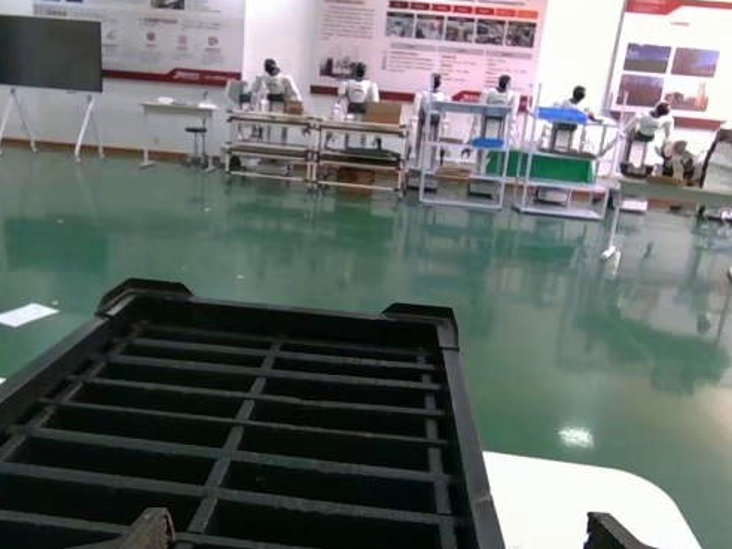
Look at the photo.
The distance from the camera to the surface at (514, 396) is 2.41 m.
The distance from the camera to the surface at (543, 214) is 6.30 m.
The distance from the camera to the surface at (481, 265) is 4.19 m.
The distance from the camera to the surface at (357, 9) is 6.49 m.
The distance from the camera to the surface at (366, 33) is 6.54 m.
